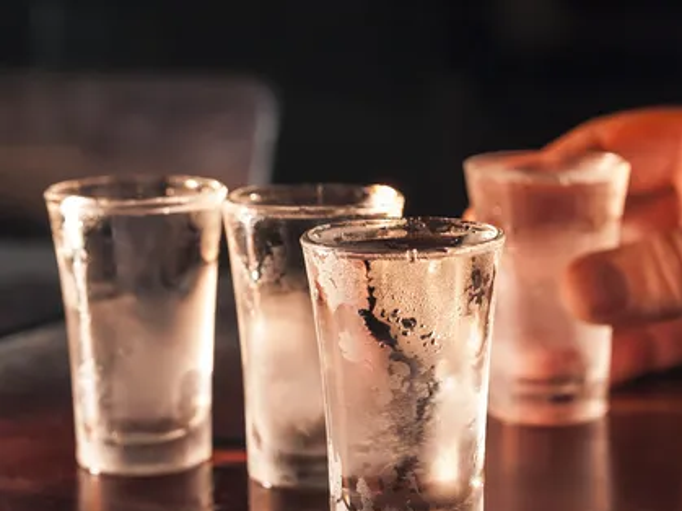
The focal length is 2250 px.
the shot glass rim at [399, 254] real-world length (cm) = 4.4
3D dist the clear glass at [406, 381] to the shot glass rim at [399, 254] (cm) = 2.9
